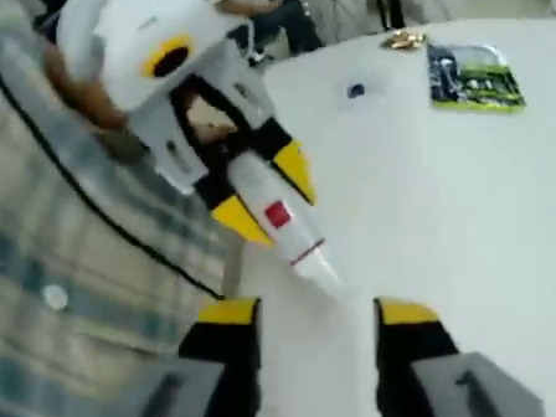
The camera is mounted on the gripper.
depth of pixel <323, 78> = 33 centimetres.
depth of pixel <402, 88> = 26 centimetres.
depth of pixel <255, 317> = 9 centimetres.
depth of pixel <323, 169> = 25 centimetres.
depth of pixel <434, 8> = 112 centimetres.
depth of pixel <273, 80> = 38 centimetres.
